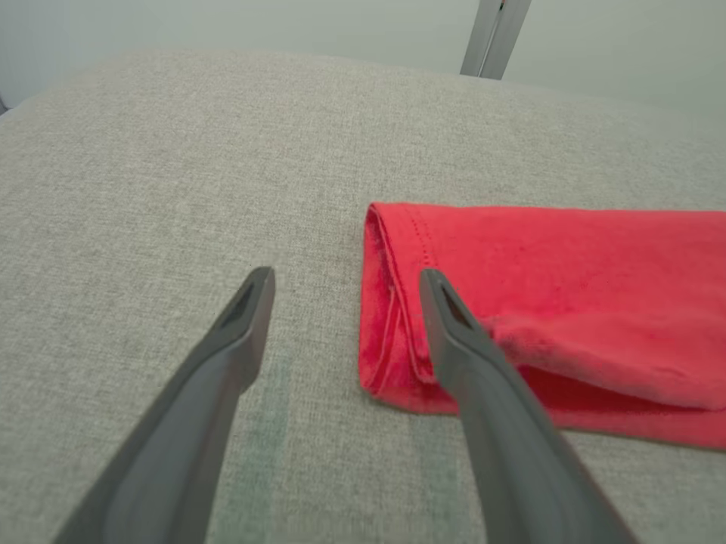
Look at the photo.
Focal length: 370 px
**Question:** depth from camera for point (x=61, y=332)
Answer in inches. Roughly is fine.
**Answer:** 5 in

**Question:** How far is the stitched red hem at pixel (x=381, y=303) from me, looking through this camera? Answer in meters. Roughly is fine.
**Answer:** 0.15 m

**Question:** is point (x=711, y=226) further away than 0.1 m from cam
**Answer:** Yes

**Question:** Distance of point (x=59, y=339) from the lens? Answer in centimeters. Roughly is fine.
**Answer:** 13 cm

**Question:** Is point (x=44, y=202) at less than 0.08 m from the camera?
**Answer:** No

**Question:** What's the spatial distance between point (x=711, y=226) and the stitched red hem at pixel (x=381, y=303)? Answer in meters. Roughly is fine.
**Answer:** 0.17 m

